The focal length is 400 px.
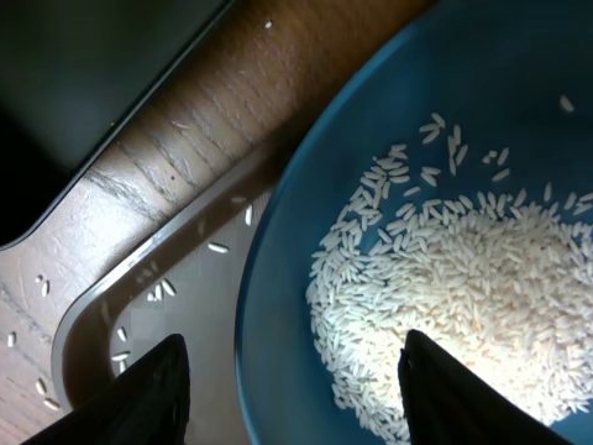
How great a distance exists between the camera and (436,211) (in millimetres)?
141

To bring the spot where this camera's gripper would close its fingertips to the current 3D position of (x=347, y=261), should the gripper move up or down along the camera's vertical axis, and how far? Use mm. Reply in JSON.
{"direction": "up", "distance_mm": 21}

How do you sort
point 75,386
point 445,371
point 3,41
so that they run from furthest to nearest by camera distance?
point 75,386
point 3,41
point 445,371

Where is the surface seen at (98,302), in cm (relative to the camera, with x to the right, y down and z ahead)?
(-7.2, 2.9, 14.4)

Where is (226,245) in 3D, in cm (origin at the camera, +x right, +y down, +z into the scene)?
(-2.5, 0.8, 14.4)

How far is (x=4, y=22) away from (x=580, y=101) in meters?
0.182

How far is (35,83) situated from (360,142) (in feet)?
0.340

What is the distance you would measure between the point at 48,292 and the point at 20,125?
62mm

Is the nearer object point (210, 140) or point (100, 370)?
point (210, 140)

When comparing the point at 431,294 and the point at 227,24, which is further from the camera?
the point at 431,294

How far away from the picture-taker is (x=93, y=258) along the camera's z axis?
0.473ft

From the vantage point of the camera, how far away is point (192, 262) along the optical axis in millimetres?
145

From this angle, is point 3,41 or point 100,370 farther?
point 100,370

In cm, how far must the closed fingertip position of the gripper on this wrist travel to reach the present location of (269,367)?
3.1

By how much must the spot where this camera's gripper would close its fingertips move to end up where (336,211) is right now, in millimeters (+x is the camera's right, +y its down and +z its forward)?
(16, -38, 40)

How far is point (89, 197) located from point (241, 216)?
0.053 metres

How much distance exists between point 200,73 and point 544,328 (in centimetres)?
16.0

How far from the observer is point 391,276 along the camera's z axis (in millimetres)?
148

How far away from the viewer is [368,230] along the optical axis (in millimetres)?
141

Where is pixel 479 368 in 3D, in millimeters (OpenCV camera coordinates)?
(74, 59, 163)

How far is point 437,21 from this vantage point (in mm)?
111

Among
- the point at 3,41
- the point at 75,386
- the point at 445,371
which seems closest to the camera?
the point at 445,371

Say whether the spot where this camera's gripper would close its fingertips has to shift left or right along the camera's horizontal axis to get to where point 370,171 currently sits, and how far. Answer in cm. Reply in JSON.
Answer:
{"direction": "right", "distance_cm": 2.7}

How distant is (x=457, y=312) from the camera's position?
154 mm

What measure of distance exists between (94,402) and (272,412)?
71 mm

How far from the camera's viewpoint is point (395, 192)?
137 millimetres

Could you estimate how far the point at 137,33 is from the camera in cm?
12.0
